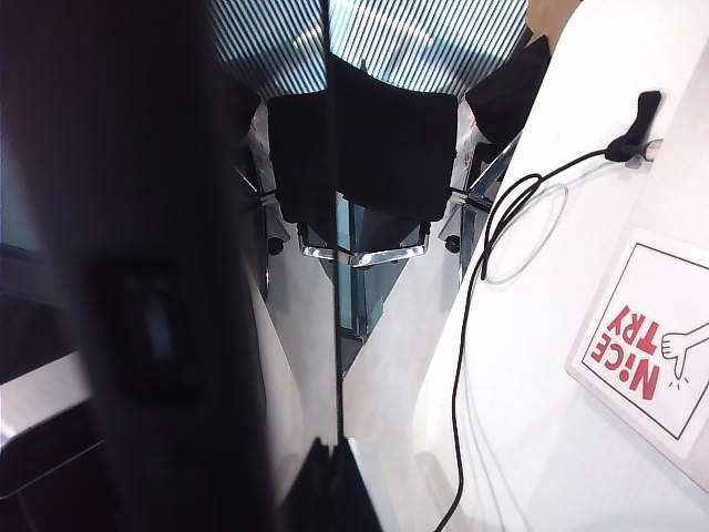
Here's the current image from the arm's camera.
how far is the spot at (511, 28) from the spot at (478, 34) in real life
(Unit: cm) Around 12 cm.
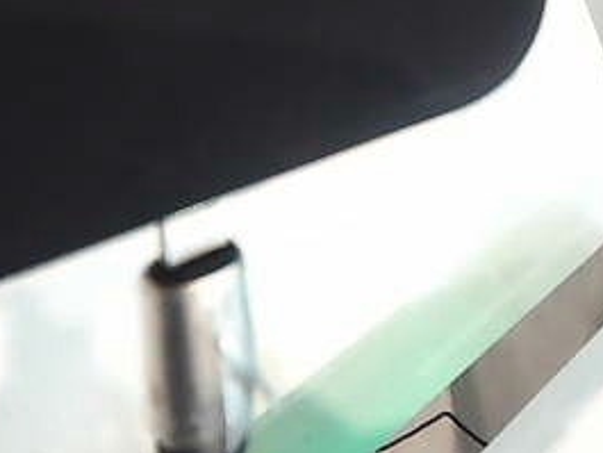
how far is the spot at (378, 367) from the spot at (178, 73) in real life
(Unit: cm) Around 28 cm.
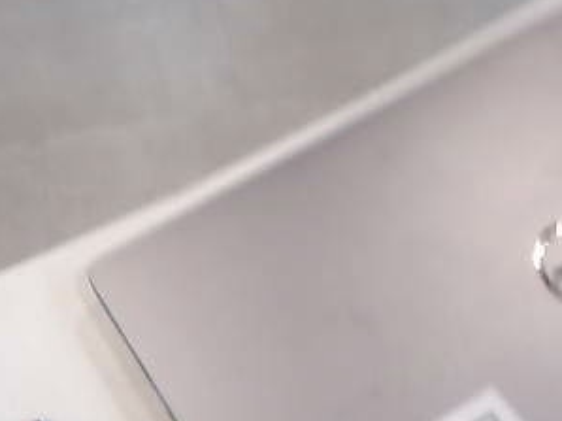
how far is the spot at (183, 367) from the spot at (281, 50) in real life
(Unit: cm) Around 116 cm.
